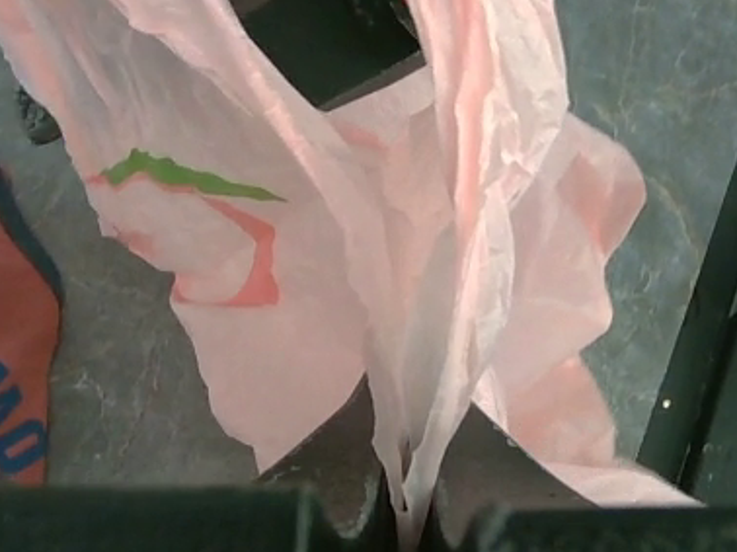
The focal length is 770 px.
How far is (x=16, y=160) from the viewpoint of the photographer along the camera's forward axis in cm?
44.6

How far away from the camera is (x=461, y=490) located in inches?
3.02

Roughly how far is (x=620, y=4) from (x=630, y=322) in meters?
0.303

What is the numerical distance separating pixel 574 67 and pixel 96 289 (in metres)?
0.384

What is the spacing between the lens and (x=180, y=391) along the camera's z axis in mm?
404

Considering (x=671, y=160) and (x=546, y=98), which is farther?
(x=671, y=160)

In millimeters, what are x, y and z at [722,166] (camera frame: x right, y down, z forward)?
(272, -84, 566)

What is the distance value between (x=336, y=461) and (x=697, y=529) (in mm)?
59

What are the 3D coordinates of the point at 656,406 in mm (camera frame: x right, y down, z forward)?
(178, 81, 463)

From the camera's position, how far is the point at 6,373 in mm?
362

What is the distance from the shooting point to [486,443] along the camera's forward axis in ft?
0.302

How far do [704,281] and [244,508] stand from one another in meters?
0.538

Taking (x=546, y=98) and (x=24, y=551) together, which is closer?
(x=24, y=551)

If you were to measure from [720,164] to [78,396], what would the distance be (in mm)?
473

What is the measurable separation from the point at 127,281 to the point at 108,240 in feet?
0.092

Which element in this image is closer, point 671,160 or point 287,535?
point 287,535

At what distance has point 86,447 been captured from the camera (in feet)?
1.255

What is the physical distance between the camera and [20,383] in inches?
14.48

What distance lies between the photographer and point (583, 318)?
1.285 feet

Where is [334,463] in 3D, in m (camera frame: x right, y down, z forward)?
(-0.004, 0.021, 0.087)

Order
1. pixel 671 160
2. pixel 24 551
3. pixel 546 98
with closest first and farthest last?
pixel 24 551 < pixel 546 98 < pixel 671 160

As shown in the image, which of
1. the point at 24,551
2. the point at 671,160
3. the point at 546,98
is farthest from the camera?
the point at 671,160

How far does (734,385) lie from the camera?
474 millimetres
